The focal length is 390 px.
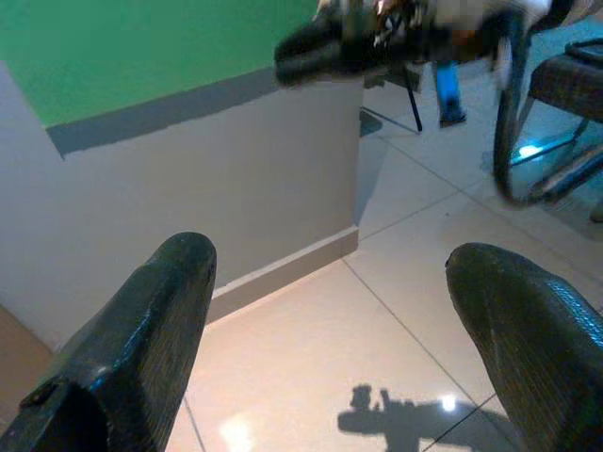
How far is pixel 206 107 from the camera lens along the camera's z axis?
0.603 meters

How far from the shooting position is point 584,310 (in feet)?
0.221

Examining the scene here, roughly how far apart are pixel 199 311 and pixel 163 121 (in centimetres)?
55.3

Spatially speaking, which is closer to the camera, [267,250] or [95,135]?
[95,135]

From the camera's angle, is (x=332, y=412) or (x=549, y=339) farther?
(x=332, y=412)

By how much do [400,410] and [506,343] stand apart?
883 mm

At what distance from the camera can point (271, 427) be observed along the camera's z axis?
0.830 meters

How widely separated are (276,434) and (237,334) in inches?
9.97

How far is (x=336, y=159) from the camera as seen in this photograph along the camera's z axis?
87.6cm

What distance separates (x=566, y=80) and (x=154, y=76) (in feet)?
3.807

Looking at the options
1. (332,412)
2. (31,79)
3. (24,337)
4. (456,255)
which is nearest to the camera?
(456,255)

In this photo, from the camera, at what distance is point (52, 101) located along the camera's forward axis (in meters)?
0.475

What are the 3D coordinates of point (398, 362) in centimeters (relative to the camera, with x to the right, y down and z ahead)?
(22.7, 32.4, 91.9)

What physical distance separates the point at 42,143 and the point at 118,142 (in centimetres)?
9.3

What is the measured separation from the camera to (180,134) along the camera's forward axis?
0.606 meters

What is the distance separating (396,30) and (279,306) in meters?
0.867

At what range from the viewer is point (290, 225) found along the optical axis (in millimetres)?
918

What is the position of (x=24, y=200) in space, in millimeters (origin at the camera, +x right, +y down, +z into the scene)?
(-400, -40, 546)

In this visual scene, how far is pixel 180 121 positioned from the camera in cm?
59.2

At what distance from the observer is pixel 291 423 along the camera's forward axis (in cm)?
83.5

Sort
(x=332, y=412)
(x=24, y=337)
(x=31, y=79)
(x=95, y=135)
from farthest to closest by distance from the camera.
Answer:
(x=332, y=412), (x=24, y=337), (x=95, y=135), (x=31, y=79)

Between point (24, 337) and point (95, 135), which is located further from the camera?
point (24, 337)

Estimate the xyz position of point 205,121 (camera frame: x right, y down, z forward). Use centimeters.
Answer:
(-15.8, -17.2, 61.7)
